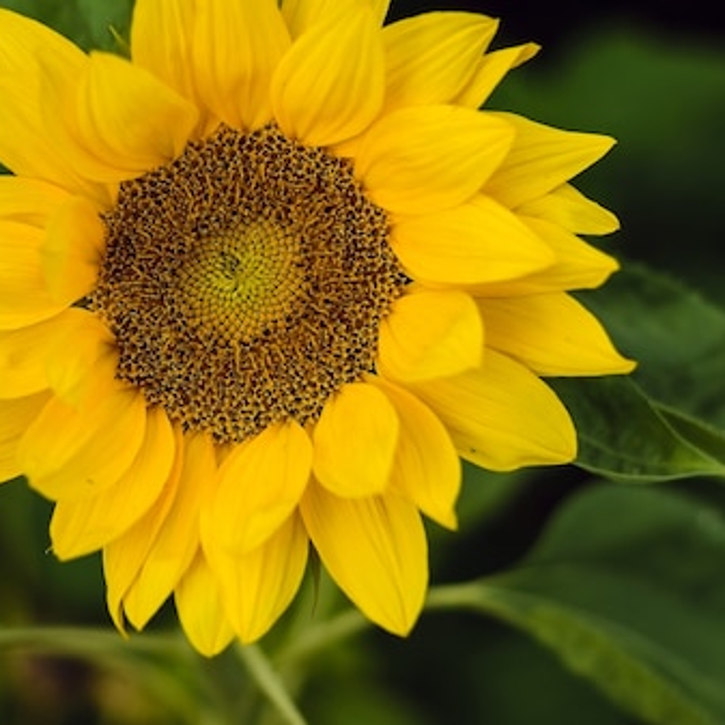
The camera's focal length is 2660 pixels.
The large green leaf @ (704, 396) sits 54.1 cm from the camera.
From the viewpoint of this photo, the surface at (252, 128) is 50.9 cm away.
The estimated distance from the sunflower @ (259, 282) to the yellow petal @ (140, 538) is 6.2 cm.
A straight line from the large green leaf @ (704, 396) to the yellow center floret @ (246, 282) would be 9.8 cm long.
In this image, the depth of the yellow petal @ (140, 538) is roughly 48.7 cm.
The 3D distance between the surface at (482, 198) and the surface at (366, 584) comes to 7.2 cm.
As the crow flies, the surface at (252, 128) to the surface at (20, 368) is 6.8 cm.
